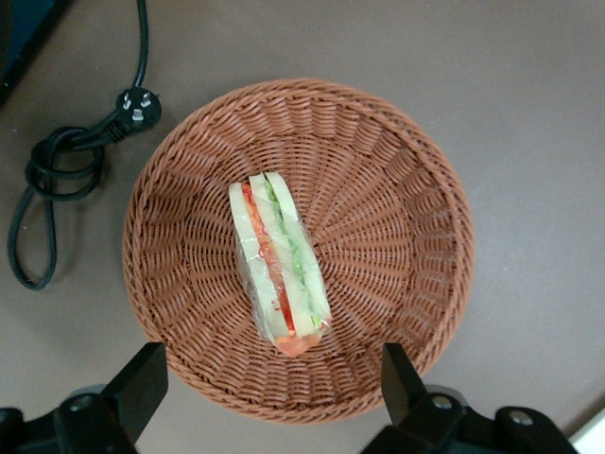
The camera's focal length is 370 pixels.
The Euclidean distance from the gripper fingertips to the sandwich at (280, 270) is 0.099 meters.
